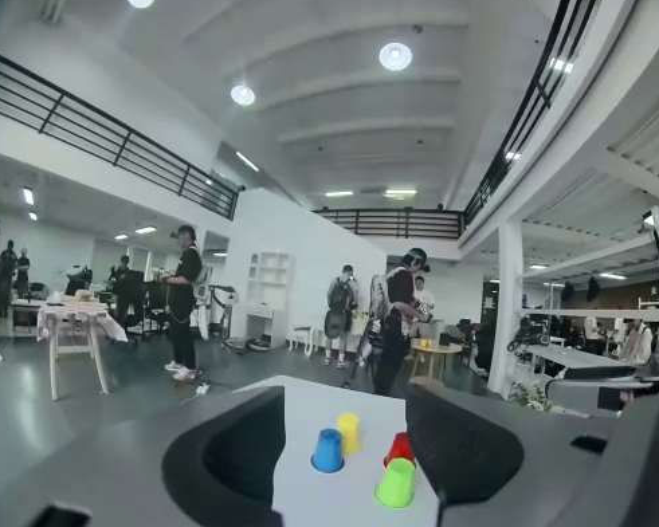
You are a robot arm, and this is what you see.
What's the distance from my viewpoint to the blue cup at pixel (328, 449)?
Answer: 31 cm.
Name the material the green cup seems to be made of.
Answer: Plastic
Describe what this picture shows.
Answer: Four colourful cups sit on a white surface in front of the camera, with several people standing in a large, high-ceilinged workspace behind them.
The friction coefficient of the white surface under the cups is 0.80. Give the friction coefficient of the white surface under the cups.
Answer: 0.80
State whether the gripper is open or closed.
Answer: The gripper appears to be open.
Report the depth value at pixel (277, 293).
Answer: 413 cm.
